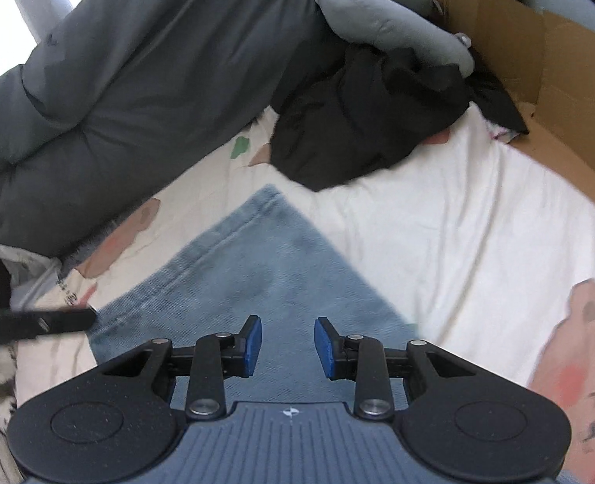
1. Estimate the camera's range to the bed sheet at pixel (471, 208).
25.9 centimeters
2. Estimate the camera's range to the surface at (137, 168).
41.9 centimeters
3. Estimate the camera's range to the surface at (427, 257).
25.1 centimeters
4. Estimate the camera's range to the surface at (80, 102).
33.1 centimeters
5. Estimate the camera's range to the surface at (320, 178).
33.7 centimeters
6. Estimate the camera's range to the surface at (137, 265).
35.9 centimeters
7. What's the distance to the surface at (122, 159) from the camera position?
40.0 centimeters
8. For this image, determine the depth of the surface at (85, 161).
37.9 centimeters
